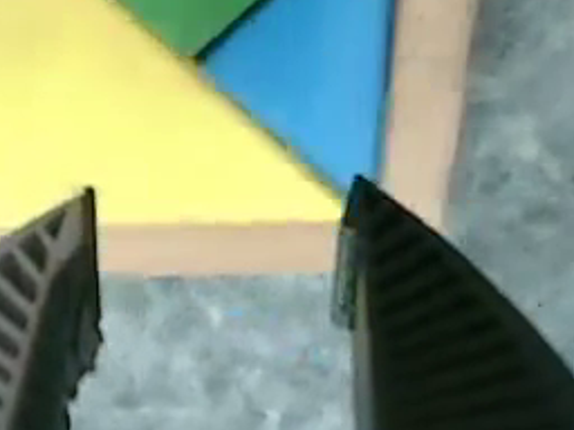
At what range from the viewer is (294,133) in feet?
0.47

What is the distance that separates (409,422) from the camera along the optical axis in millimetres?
92

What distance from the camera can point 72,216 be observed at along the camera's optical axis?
0.381 feet

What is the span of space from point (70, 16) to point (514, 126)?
0.232ft

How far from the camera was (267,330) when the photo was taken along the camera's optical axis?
178 mm

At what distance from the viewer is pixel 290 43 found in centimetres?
13.2

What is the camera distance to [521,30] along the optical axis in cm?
14.3

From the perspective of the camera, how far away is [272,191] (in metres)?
0.15

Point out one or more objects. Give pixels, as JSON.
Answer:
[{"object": "yellow triangle", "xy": [3, 95]}, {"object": "blue triangle", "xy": [315, 36]}]

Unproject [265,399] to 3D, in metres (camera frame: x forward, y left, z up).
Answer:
(0.192, 0.004, -0.033)

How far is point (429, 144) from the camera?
14.7cm

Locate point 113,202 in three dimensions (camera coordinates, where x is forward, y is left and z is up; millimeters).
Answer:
(143, 24, 2)
